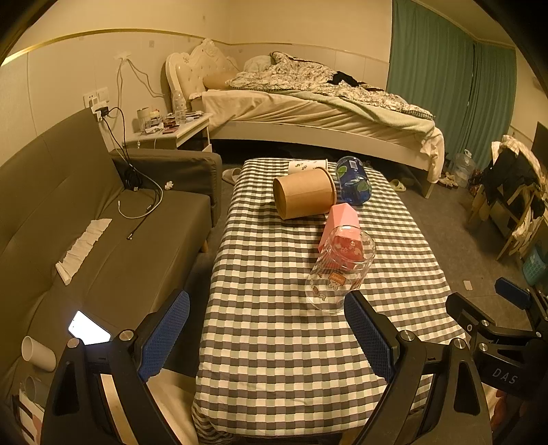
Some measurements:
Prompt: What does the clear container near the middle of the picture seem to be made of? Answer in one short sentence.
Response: It seems to be made of clear glass or plastic.

Prompt: Camera distance of the pink cup at 337,224 in cm? Round it. Digits only.
Response: 29

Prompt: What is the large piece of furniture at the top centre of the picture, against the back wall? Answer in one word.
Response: Bed

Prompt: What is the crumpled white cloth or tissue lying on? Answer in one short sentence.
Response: It is lying on the sofa seat.

